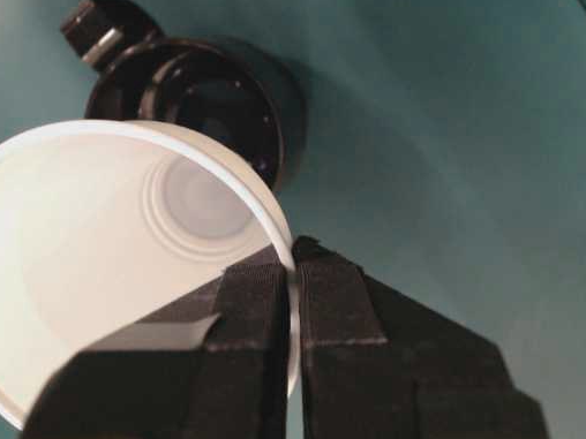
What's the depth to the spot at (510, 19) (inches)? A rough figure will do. about 11in
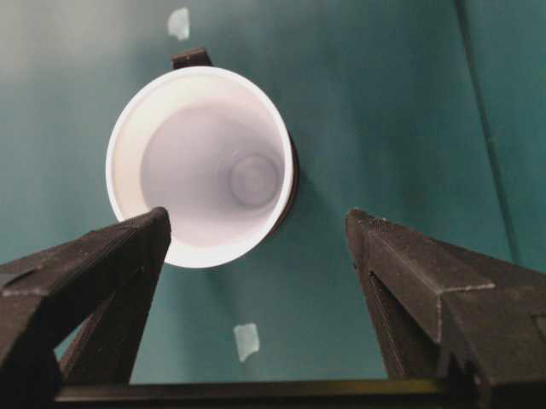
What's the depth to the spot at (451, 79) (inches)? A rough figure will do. about 12in
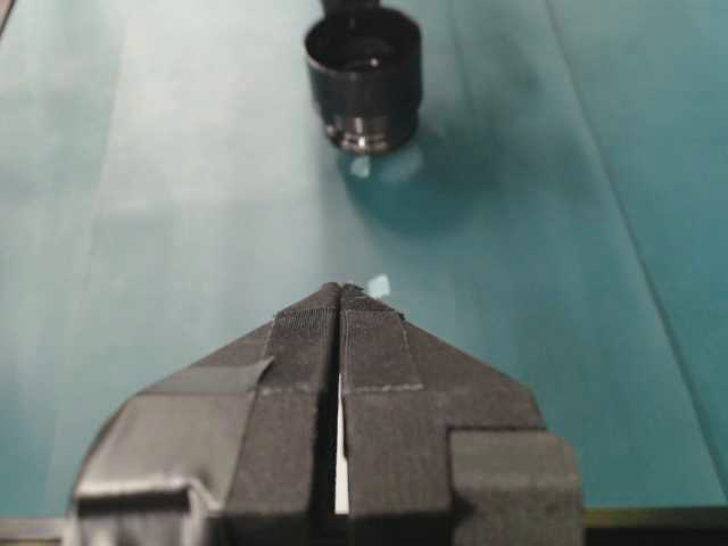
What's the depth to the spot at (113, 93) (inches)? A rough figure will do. about 22in
